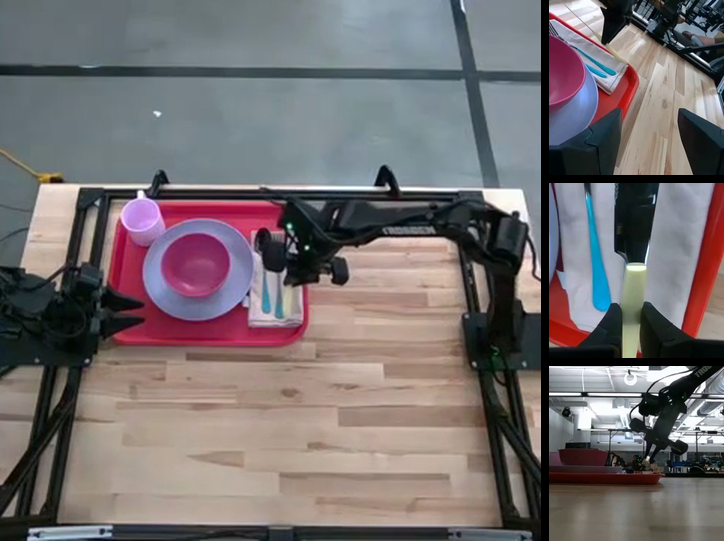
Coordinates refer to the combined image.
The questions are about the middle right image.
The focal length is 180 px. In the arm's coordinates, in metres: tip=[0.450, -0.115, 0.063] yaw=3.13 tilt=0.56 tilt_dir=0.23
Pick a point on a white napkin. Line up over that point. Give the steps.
White napkin: pixel (676, 247)
Where the gripper would land: (651, 282)
Offset right in the image ≈ 0.015 m
Offset up in the image ≈ 0.032 m
Image right, in the arm's axes = (cos(yaw), sin(yaw)) = (cos(3.13), sin(3.13)) = (-1.000, 0.012)
Image up, in the arm's axes = (-sin(yaw), cos(yaw)) = (-0.012, -1.000)
Move = offset right · image right + offset up · image up = 0.015 · (-1.000, 0.012) + 0.032 · (-0.012, -1.000) = (-0.015, -0.032) m
New position = tip + move = (0.450, -0.115) + (-0.015, -0.032) = (0.435, -0.147) m
Length of the move = √((-0.015)² + (-0.032)²) = 0.035 m
Lined up to begin with (within 0.02 m)? 0.035 ≥ 0.02, so no
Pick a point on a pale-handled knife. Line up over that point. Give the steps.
Pale-handled knife: pixel (633, 290)
Where the gripper would land: (651, 282)
Offset right in the image ≈ 0.005 m, ignoring height (the point only appears left of the landing spot because of the viewpoint)
Offset up in the image ≈ 0.019 m, ignoring height (the point only appears below the landing spot because of the viewpoint)
Image right, in the arm's axes = (cos(yaw), sin(yaw)) = (cos(3.13), sin(3.13)) = (-1.000, 0.012)
Image up, in the arm's axes = (-sin(yaw), cos(yaw)) = (-0.012, -1.000)
Move = offset right · image right + offset up · image up = 0.005 · (-1.000, 0.012) + 0.019 · (-0.012, -1.000) = (-0.005, -0.019) m
New position = tip + move = (0.450, -0.115) + (-0.005, -0.019) = (0.445, -0.134) m
Length of the move = √((-0.005)² + (-0.019)²) = 0.01965 m
Lined up to begin with (within 0.02 m)? 0.01965 < 0.02, so yes
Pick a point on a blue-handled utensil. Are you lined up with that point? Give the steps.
Blue-handled utensil: pixel (596, 263)
Where the gripper would land: (651, 282)
Offset right in the image ≈ -0.053 m
Offset up in the image ≈ 0.005 m
Image right, in the arm's axes = (cos(yaw), sin(yaw)) = (cos(3.13), sin(3.13)) = (-1.000, 0.012)
Image up, in the arm's axes = (-sin(yaw), cos(yaw)) = (-0.012, -1.000)
Move = offset right · image right + offset up · image up = -0.053 · (-1.000, 0.012) + 0.005 · (-0.012, -1.000) = (0.053, -0.006) m
New position = tip + move = (0.450, -0.115) + (0.053, -0.006) = (0.503, -0.121) m
Length of the move = √(0.053² + (-0.006)²) = 0.053 m
Lined up (within 0.02 m)? 0.053 ≥ 0.02, so no
